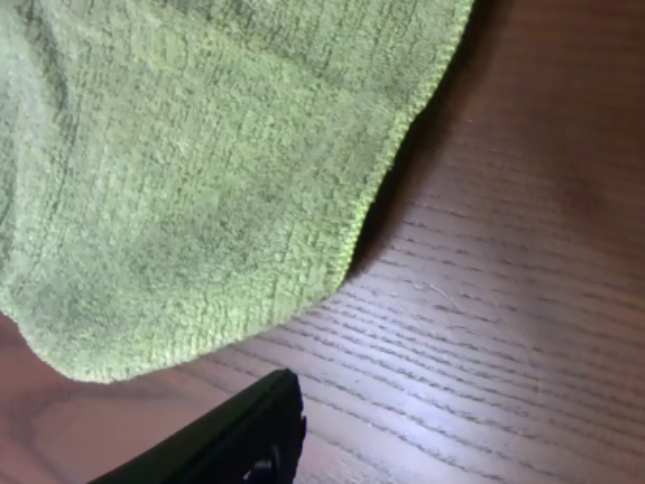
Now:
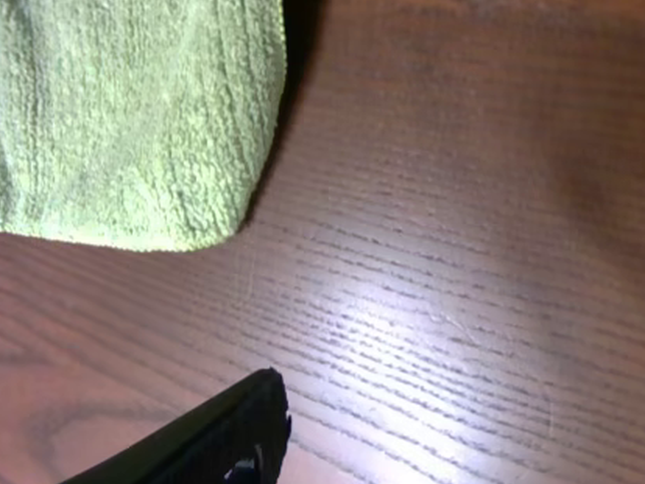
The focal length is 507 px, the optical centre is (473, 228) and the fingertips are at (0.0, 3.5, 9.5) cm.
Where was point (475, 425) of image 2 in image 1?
[462, 394]
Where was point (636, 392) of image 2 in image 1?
[625, 356]
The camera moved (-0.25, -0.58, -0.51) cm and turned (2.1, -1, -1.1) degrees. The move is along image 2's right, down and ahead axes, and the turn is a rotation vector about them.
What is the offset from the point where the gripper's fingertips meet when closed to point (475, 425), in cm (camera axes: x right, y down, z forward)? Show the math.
Same point in image 1: (462, 394)
Lens distortion: small, but the parallax is too slight for a reliable depth
Estimated depth ≈ 18.0 cm
Right of the camera = (x - centre x) × depth / focal length = (475 - 473) × 18.0 / 507 = 0.1 cm
Down from the camera = (y - centre y) × depth / focal length = (425 - 228) × 18.0 / 507 = 7.0 cm
Offset = (right, down, depth) - fingertips = (0.1, 7.0, 18.0) - (0.0, 3.5, 9.5) = (0.1, 3.5, 8.5) cm
Between the fingers? no
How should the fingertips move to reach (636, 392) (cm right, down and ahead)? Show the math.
Same point in image 1: (625, 356)
Lens distortion: small, but the parallax is too slight for a reliable depth
Estimated depth ≈ 16.4 cm
Right of the camera = (x - centre x) × depth / focal length = (636 - 473) × 16.4 / 507 = 5.3 cm
Down from the camera = (y - centre y) × depth / focal length = (392 - 228) × 16.4 / 507 = 5.3 cm
Offset = (right, down, depth) - fingertips = (5.3, 5.3, 16.4) - (0.0, 3.5, 9.5) = (5.3, 1.8, 6.9) cm
Between the fingers? no
